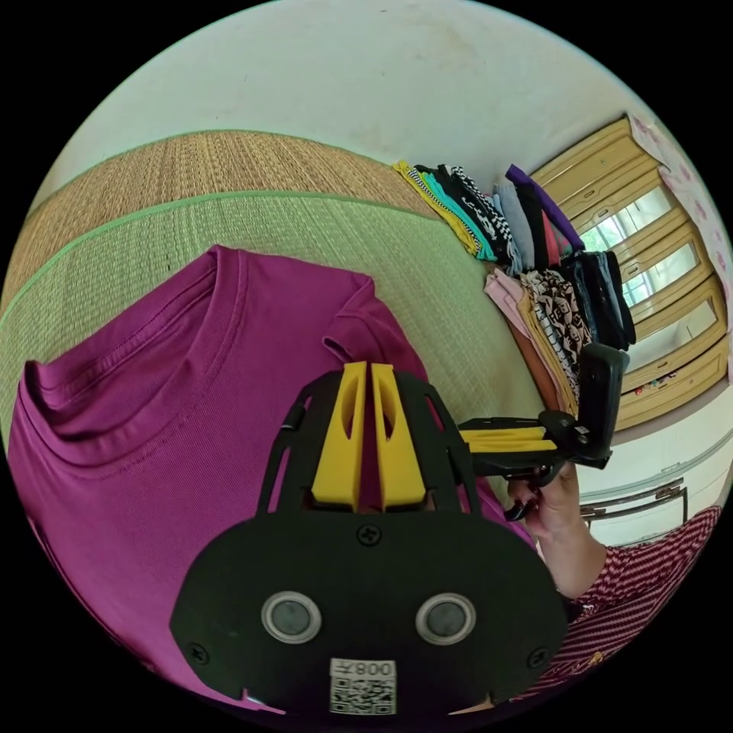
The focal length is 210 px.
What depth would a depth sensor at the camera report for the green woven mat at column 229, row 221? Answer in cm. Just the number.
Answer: 19.4
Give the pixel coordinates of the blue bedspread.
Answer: Blue bedspread not visible.
